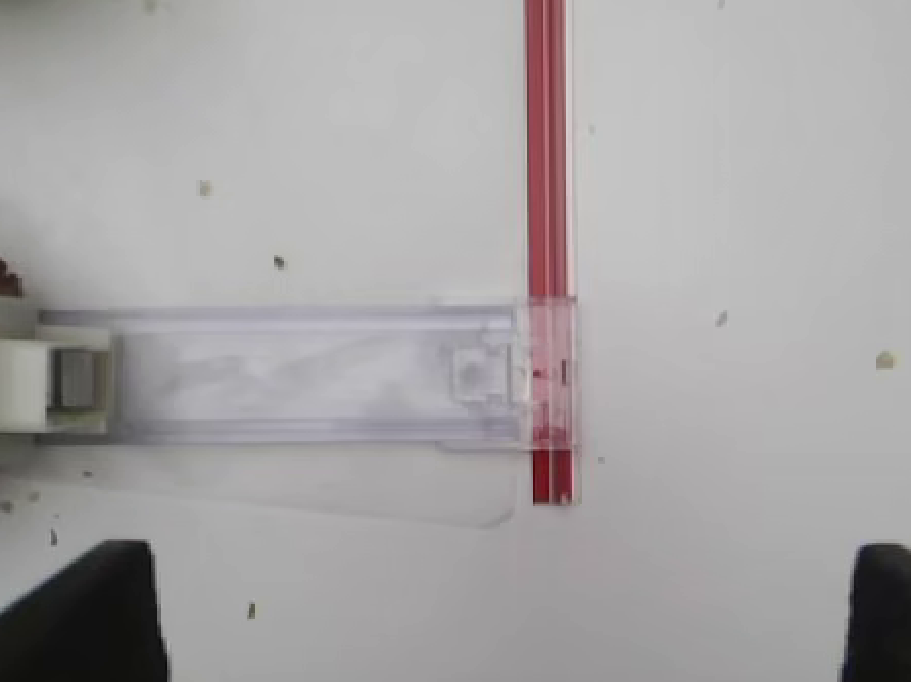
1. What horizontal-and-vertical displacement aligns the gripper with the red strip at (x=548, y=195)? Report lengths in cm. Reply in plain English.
Move 1.2 cm to the right and 1.6 cm up to align with the red strip at (x=548, y=195).
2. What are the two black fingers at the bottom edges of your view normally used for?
Gripping and holding objects
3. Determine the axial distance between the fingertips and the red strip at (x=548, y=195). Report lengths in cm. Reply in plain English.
15.3 cm along the approach axis.
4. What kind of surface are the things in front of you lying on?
They are lying on a plain whitish surface scattered with small specks.
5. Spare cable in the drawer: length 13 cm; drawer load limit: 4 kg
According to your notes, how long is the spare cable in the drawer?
13 cm
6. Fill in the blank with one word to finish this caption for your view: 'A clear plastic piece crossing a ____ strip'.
Red
